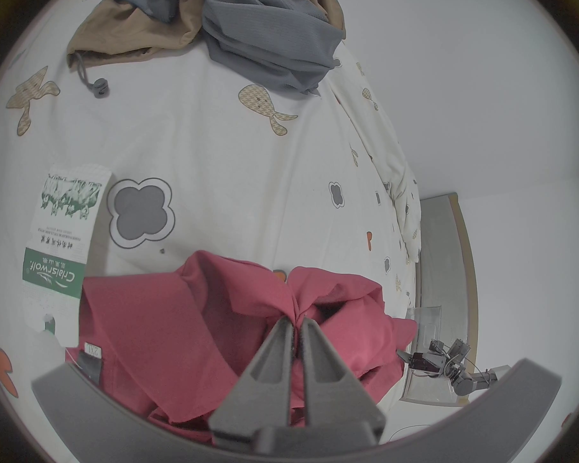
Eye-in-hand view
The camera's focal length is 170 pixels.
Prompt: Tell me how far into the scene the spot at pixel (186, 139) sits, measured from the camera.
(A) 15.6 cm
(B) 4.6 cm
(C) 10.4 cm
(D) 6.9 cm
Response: C

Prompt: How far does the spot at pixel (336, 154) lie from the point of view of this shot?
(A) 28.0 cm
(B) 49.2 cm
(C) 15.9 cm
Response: A

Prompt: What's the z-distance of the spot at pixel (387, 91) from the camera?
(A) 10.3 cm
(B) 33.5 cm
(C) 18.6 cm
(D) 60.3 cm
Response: D

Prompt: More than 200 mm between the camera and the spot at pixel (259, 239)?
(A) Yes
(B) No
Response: B

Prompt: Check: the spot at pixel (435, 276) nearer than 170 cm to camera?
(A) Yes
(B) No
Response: A

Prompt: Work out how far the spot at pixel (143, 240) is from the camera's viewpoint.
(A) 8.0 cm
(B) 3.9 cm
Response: A

